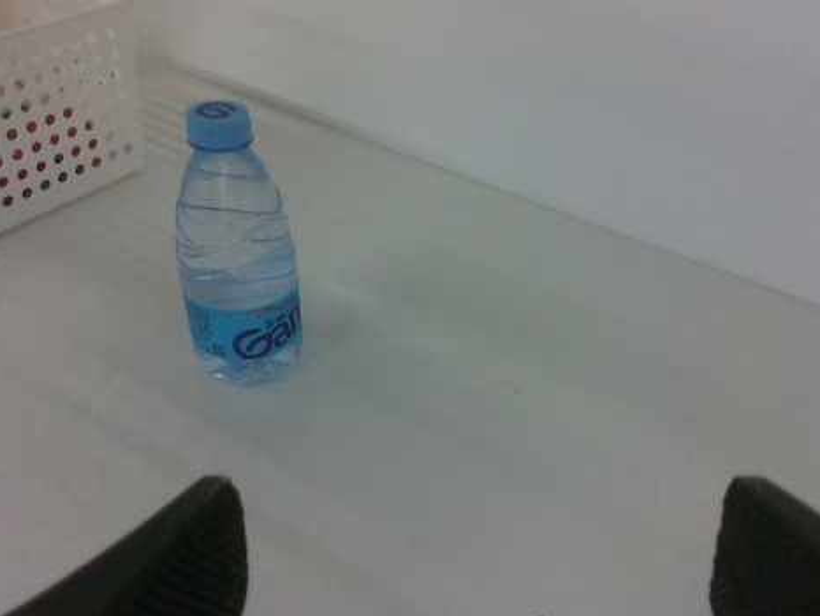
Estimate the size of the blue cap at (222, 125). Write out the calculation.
Physical span: about 3.1 cm
Opposite edges: (187, 125), (250, 125)
Span in pixels = 250 - 187 = 63 px
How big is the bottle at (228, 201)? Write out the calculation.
Physical span: about 16.5 cm
Opposite edges: (215, 100), (253, 383)
Span in pixels = sqrt((253 - 215)^2 + (383 - 100)^2) = 286 px
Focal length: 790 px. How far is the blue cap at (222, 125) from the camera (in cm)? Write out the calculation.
Depth = focal length * physical span / span in pixels = 790 * 3.1 / 63 = 38.9 cm
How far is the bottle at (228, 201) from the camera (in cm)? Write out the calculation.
Depth = focal length * physical span / span in pixels = 790 * 16.5 / 286 = 45.6 cm
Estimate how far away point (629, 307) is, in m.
0.587
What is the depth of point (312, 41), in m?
0.737
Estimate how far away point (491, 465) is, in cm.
46.1
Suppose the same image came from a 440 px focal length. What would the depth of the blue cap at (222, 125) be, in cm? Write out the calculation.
Depth = focal length * physical span / span in pixels = 440 * 3.1 / 63 = 21.7 cm
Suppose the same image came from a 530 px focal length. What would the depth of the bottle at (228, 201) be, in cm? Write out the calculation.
Depth = focal length * physical span / span in pixels = 530 * 16.5 / 286 = 30.6 cm
